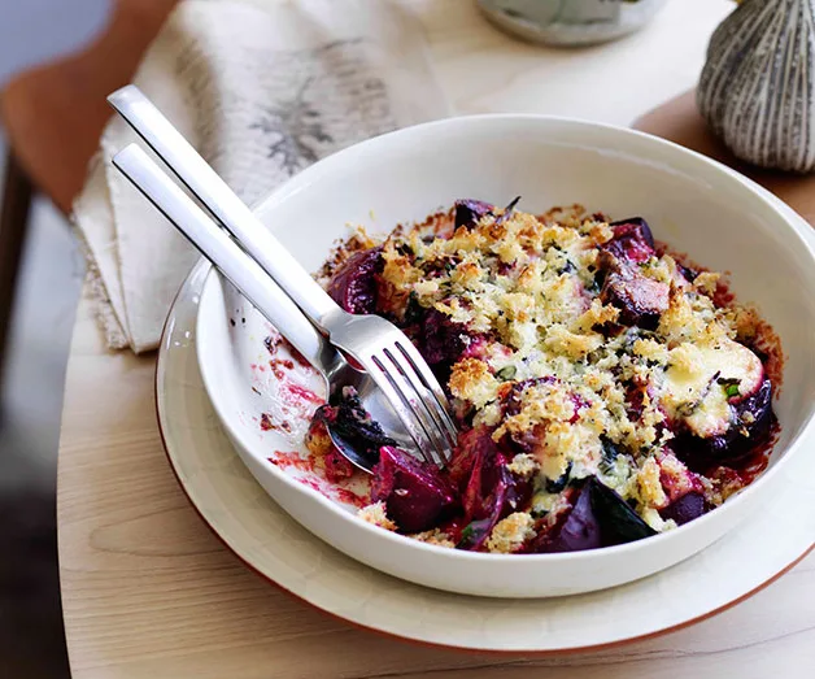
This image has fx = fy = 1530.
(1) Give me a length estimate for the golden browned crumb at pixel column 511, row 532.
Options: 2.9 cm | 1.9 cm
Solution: 1.9 cm
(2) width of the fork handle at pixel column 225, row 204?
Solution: 1.1 cm
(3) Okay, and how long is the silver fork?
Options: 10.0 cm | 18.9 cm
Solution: 18.9 cm
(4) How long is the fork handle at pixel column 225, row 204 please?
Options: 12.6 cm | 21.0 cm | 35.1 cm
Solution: 12.6 cm
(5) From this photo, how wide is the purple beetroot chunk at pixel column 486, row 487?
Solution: 2.6 cm
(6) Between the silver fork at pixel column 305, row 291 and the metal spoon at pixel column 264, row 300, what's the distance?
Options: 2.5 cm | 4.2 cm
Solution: 2.5 cm
